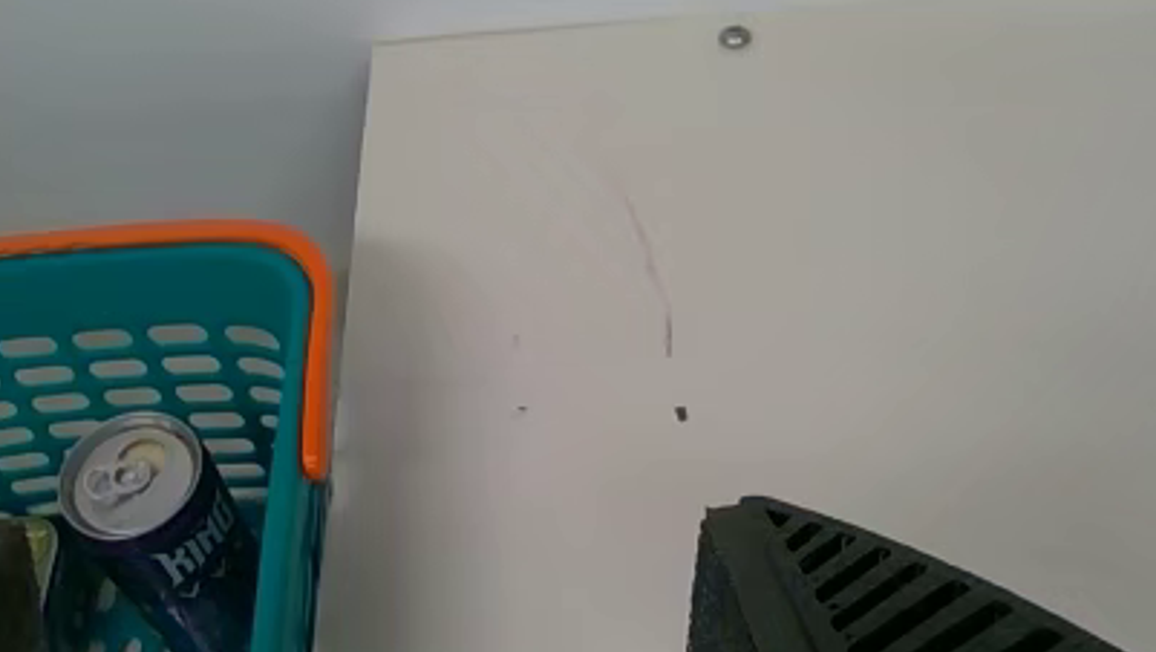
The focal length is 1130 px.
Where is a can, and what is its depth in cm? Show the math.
Position in the image: (142, 494)
Edges: (125, 594), (235, 509)
Apparent span = √((235 - 125)² + (594 - 509)²) = 139 px
Actual span ≈ 5.1 cm
Distance from the camera = focal length · actual span / apparent span = 1130 · 5.1 / 139 = 41.5 cm
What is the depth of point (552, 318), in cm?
44.0
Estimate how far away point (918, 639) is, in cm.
9.2
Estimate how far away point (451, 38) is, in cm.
53.9
